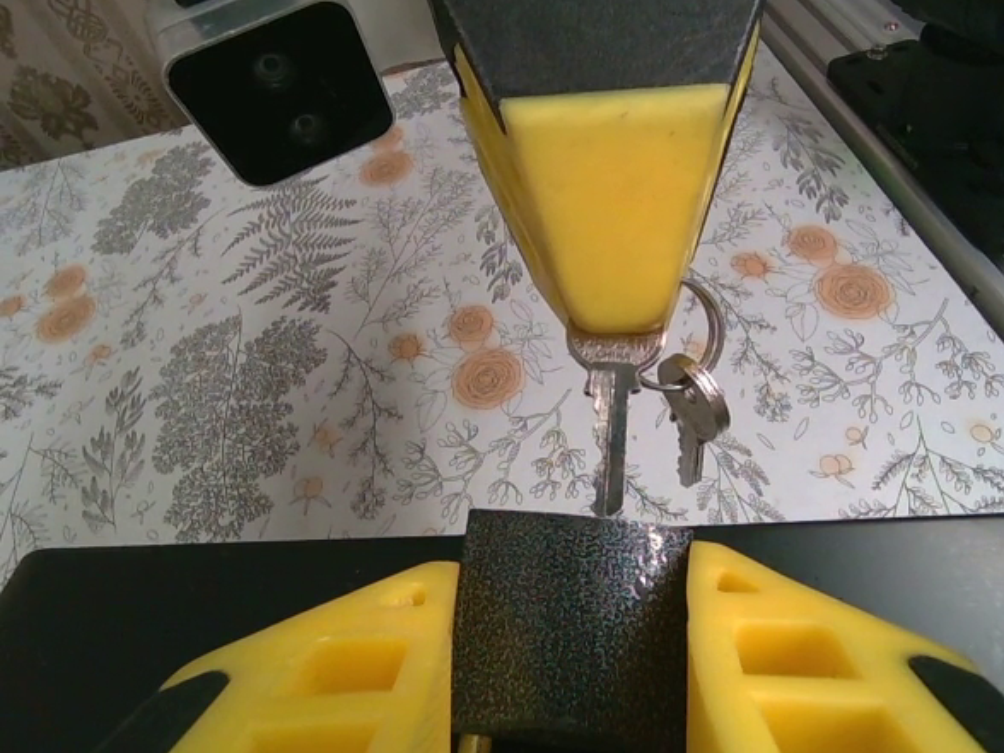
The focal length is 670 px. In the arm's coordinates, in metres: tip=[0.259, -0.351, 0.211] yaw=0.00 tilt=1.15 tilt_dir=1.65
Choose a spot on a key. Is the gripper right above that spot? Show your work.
Key: at (700, 408)
Going straight down, the gripper lands at: (565, 589)
Gap right in the picture ≈ 0.023 m
Gap up in the picture ≈ 0.030 m
Picture right, in the arm's axes = (cos(yaw), sin(yaw)) = (cos(0.00), sin(0.00)) = (1.000, 0.000)
Picture up, in the arm's axes = (-sin(yaw), cos(yaw)) = (0.000, 1.000)
Move = gap right * picture right + gap up * picture up = 0.023 * (1.000, 0.000) + 0.030 * (0.000, 1.000) = (0.023, 0.030) m
Goal = tip + move = (0.259, -0.351) + (0.023, 0.030) = (0.282, -0.321) m
Length of the move = sqrt(0.023^2 + 0.030^2) = 0.038 m
Lined up (within 0.02 m)? 0.038 >= 0.02, so no
